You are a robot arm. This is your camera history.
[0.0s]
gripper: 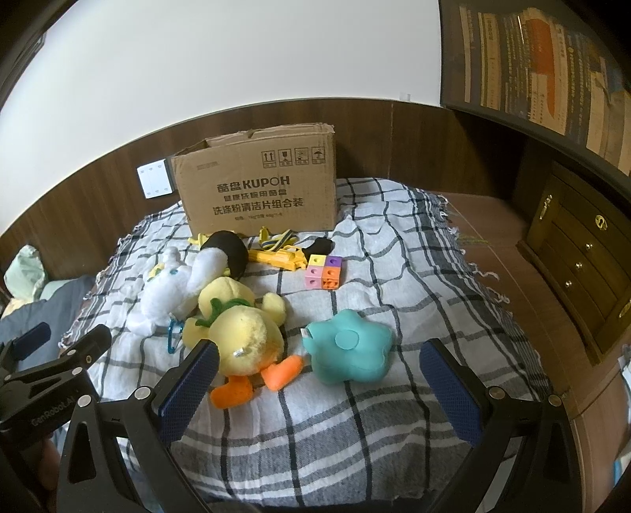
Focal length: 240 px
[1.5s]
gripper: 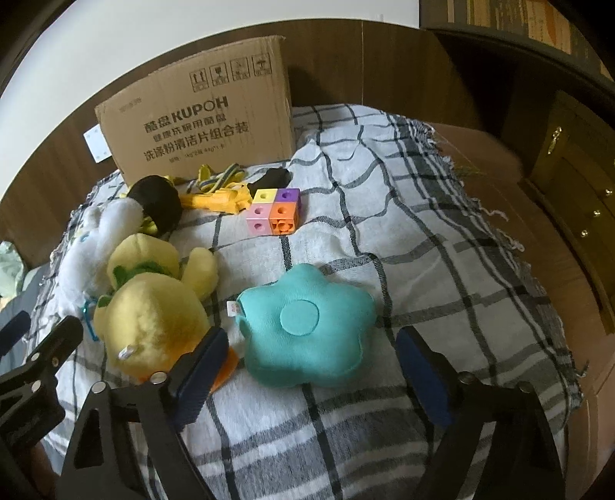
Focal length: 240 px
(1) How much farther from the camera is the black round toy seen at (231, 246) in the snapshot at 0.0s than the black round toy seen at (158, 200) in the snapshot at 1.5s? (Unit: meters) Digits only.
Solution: 0.103
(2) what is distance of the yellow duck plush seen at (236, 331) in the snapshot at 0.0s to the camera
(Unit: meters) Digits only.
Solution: 0.172
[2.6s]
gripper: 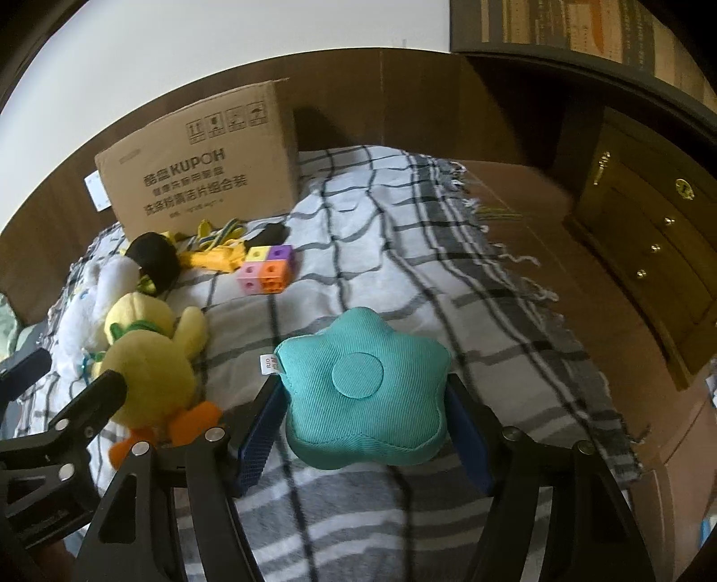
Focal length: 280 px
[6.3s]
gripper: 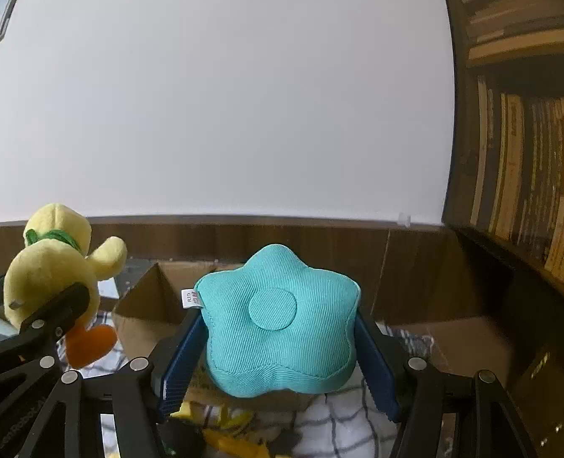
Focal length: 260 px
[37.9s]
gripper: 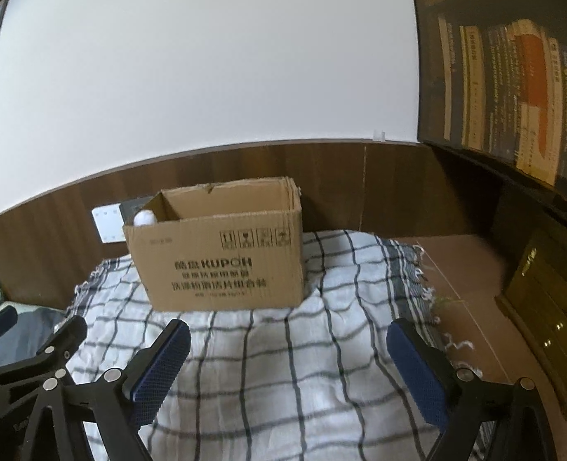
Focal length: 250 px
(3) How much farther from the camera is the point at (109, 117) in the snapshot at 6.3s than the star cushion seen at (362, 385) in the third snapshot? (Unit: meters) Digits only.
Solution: 0.250
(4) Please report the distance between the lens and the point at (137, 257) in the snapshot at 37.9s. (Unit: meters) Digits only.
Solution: 0.306
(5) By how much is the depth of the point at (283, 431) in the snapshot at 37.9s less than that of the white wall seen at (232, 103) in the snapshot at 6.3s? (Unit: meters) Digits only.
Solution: 0.170
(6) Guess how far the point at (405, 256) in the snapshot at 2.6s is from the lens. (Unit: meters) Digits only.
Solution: 0.232
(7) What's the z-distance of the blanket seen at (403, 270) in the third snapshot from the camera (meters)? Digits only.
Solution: 0.196
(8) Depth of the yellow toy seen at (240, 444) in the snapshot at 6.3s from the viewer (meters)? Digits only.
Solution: 0.219
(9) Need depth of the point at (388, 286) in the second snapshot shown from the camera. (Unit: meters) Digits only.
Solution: 0.150
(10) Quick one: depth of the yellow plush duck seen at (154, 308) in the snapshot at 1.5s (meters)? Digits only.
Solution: 0.090
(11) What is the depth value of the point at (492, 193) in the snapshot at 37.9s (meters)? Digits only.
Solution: 0.481
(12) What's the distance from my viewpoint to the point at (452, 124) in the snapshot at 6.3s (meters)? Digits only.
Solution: 0.397
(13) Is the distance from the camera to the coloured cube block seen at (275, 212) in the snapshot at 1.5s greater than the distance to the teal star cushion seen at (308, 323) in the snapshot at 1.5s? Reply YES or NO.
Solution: YES
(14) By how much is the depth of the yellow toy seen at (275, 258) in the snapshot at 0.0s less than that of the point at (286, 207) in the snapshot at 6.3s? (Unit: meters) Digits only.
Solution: 0.114
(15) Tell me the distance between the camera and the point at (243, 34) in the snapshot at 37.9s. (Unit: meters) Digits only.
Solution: 0.371
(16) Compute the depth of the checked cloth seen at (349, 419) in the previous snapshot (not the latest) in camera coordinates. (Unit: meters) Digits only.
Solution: 0.258
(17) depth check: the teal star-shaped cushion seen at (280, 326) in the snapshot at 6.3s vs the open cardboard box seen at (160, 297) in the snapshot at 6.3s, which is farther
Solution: open cardboard box
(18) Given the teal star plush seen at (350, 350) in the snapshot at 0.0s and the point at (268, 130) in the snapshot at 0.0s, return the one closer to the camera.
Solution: teal star plush seen at (350, 350) in the snapshot at 0.0s
